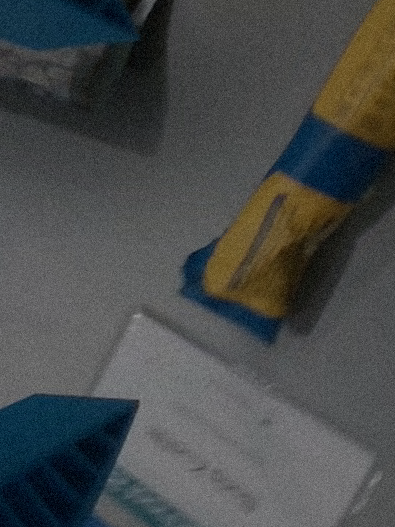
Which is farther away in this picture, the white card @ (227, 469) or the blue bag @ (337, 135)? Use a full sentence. Of the pair the white card @ (227, 469) and the blue bag @ (337, 135), the one farther out is the white card.
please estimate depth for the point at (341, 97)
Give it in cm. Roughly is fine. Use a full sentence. Measured from the camera, the point at (341, 97) is 29 cm away.
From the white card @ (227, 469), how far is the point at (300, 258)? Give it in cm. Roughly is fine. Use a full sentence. Between the white card @ (227, 469) and the point at (300, 258), the distance is 9 cm.
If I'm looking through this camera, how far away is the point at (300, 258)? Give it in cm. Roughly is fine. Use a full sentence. The range from the camera to the point at (300, 258) is 30 cm.
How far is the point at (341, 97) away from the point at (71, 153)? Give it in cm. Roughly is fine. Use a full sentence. The Euclidean distance from the point at (341, 97) to the point at (71, 153) measures 12 cm.
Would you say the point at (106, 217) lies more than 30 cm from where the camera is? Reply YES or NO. YES
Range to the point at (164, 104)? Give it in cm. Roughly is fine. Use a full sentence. In camera coordinates, the point at (164, 104) has a depth of 34 cm.
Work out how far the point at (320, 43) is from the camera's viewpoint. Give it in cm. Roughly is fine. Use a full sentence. As far as I can tell, the point at (320, 43) is 32 cm from the camera.
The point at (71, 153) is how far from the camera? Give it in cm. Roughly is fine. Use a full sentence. From the lens, the point at (71, 153) is about 36 cm away.
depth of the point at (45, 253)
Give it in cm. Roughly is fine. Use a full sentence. From the lens, the point at (45, 253) is about 36 cm away.
